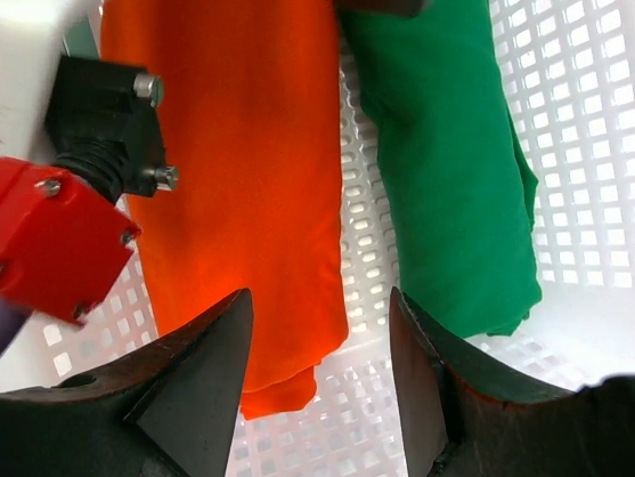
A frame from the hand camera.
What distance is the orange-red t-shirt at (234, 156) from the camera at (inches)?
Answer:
Maybe 6.8 in.
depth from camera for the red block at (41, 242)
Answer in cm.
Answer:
The depth is 8.1 cm.
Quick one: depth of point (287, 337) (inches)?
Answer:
It's roughly 7.2 in from the lens.
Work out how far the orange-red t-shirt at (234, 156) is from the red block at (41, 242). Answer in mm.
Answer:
They're about 99 mm apart.
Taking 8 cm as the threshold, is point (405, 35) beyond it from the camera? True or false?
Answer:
true
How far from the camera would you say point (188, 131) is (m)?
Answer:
Its depth is about 0.171 m.
